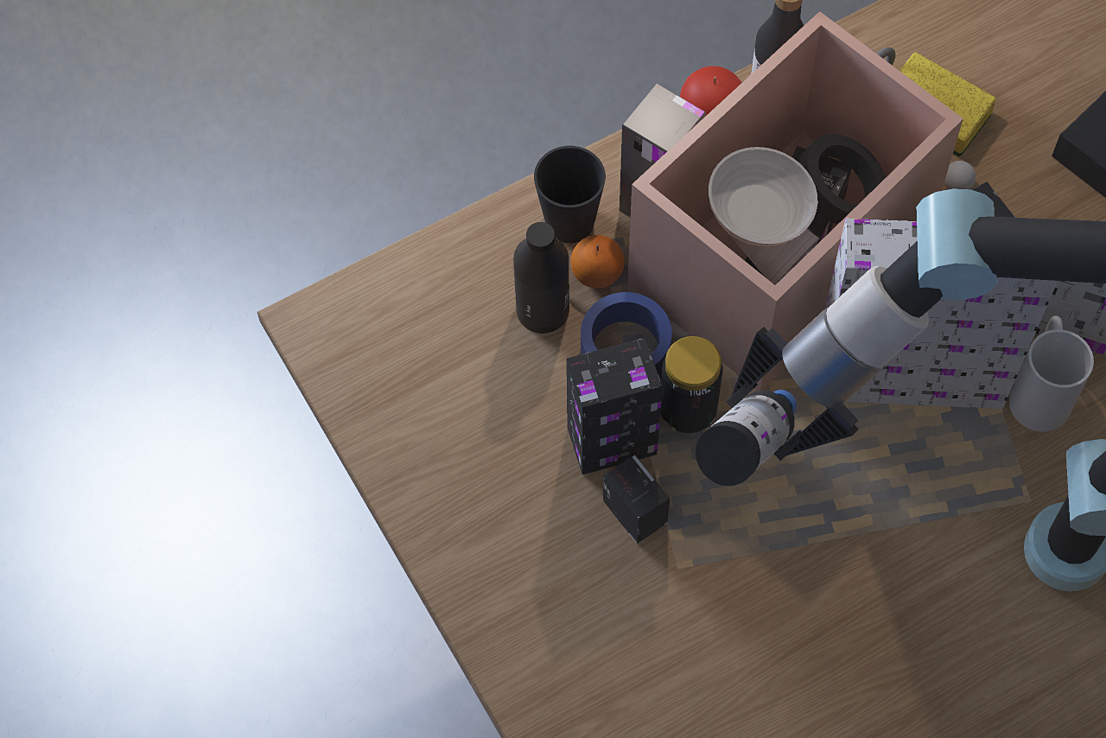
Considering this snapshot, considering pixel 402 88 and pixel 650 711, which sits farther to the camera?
pixel 402 88

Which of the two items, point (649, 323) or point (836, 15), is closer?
point (649, 323)

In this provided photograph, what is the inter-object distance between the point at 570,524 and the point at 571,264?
30.3 centimetres

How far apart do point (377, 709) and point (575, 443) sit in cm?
102.2

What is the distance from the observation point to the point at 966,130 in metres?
2.466

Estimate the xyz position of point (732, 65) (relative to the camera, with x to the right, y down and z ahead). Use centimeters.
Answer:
(30.9, -52.4, 367.8)

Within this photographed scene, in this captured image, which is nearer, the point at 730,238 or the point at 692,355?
the point at 692,355

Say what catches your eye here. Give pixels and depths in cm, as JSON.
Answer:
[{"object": "bottle", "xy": [542, 280], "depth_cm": 228.8}, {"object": "jar", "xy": [690, 384], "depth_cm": 223.5}]

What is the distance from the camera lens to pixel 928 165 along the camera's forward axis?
227.5 cm

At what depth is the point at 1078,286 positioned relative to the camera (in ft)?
7.461

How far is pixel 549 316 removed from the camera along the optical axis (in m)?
2.364

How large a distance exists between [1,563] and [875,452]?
155.7 centimetres

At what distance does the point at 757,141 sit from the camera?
7.889 feet

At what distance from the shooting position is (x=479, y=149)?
361.0cm

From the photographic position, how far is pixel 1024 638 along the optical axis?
2238 millimetres

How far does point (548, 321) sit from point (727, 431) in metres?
0.468

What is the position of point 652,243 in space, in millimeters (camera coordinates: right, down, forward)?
(107, -135, 2294)

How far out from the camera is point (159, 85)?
12.048 feet
